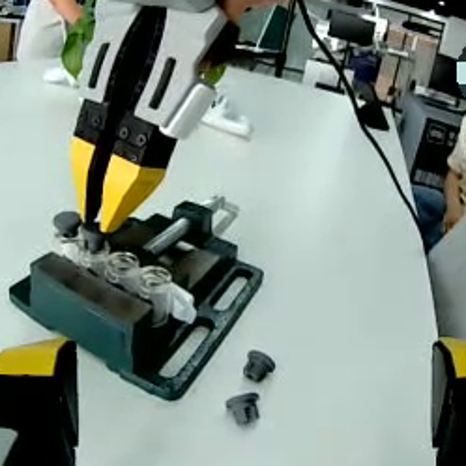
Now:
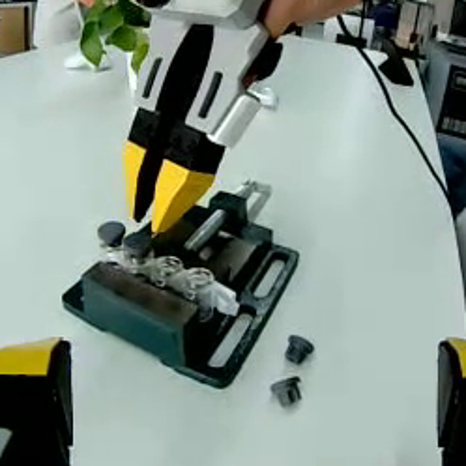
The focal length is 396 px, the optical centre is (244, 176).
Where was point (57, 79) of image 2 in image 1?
[33, 89]
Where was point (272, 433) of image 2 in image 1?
[228, 449]
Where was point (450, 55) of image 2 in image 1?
[426, 108]
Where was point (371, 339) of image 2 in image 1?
[338, 363]
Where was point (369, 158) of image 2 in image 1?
[341, 191]
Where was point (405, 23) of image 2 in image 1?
[384, 76]
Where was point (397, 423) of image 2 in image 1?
[367, 451]
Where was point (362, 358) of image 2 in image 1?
[327, 381]
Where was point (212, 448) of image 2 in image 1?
[156, 464]
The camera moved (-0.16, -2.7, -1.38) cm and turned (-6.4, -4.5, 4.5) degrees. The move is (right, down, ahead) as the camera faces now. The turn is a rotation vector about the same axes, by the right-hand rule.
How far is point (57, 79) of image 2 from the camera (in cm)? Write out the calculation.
Same point in image 1: (33, 89)
Lens distortion: too large to triangulate
Depth by eye ≈ 82.4 cm
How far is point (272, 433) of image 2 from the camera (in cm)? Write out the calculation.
Same point in image 1: (228, 449)
Lens distortion: too large to triangulate
Depth by eye ≈ 19.3 cm
